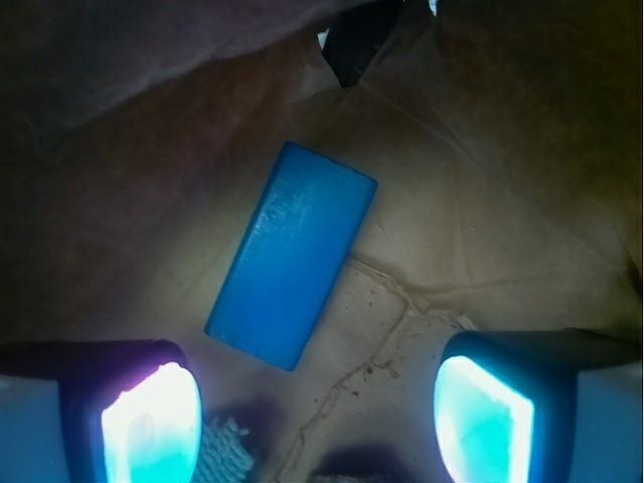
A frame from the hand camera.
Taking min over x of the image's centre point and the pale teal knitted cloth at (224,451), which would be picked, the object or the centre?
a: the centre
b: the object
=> b
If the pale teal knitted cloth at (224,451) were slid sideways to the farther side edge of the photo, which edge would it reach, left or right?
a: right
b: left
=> a
